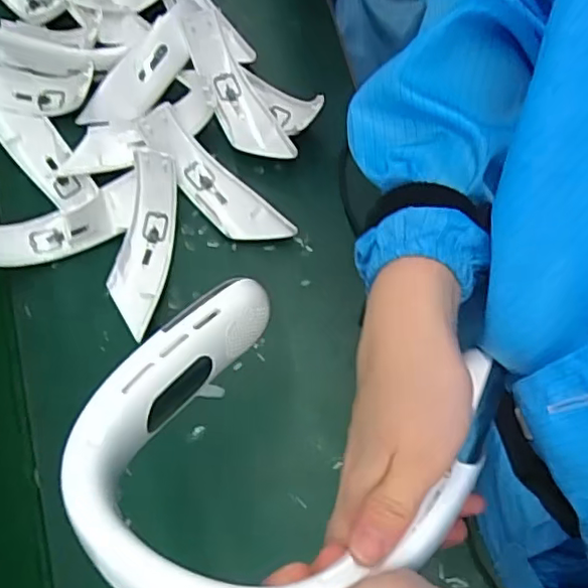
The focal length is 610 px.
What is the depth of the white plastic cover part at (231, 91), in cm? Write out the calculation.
Endpoints: (180, 7), (273, 159)
Real size: about 17.5 cm
Apparent size = sqrt((273 - 180)^2 + (159 - 7)^2) = 178 px
Distance = focal length * real size / apparent size = 610 * 17.5 / 178 = 60.0 cm
